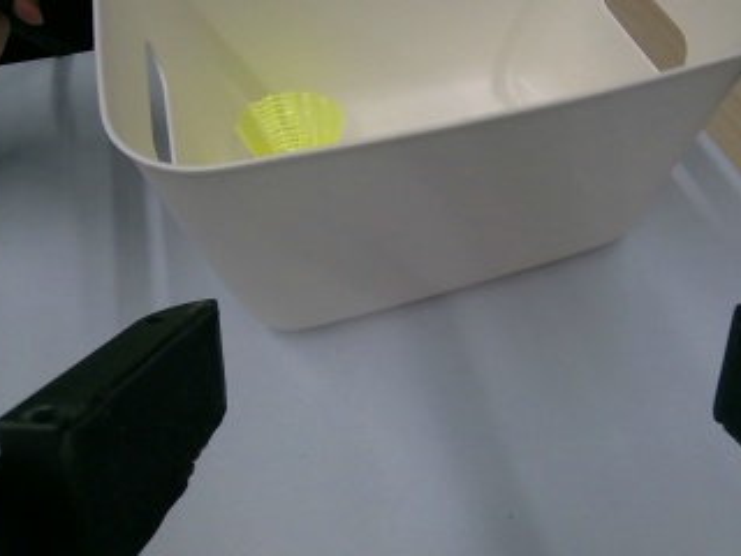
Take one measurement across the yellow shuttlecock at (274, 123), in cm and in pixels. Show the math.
Real size ≈ 6.1 cm
Endpoints: (239, 129), (340, 113)
Apparent size = √((340 − 239)² + (129 − 113)²) = 102 px
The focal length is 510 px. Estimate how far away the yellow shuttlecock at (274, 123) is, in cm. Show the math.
Distance = focal length × real size ÷ apparent size = 510 × 6.1 ÷ 102 = 30.5 cm
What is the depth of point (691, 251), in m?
0.320
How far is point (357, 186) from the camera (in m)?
0.178
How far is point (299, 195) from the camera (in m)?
0.174
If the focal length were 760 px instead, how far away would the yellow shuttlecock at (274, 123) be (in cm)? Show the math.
Distance = focal length × real size ÷ apparent size = 760 × 6.1 ÷ 102 = 45.5 cm
